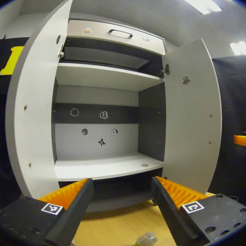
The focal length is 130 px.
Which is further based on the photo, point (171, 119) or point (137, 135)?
point (137, 135)

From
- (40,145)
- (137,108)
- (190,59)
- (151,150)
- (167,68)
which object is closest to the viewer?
(40,145)

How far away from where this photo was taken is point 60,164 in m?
0.497

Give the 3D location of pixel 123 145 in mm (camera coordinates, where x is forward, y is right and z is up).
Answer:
(760, 3, -159)

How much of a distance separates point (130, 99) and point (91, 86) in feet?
0.829

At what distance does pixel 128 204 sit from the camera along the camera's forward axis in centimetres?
47.0

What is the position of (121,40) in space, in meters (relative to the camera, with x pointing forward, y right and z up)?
(0.434, -0.007, 0.411)

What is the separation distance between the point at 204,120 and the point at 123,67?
60.6 centimetres

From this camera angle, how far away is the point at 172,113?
1.642 feet

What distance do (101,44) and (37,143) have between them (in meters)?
0.511

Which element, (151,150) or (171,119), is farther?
(151,150)

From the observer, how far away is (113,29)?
406 mm

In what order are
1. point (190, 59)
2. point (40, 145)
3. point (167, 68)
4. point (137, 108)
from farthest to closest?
point (137, 108) → point (167, 68) → point (190, 59) → point (40, 145)

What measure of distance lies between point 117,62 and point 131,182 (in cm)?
83.5

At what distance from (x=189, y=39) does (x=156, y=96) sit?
1836 millimetres

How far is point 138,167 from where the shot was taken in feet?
1.687

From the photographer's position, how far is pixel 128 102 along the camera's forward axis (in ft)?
2.471

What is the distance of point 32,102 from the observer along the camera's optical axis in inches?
6.77

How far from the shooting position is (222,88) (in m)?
0.856

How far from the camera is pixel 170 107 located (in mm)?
512

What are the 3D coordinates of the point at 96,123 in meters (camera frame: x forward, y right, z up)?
(0.683, -0.150, -0.005)

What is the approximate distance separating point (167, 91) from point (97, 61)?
43.8 centimetres

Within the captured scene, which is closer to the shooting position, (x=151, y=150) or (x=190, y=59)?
(x=190, y=59)
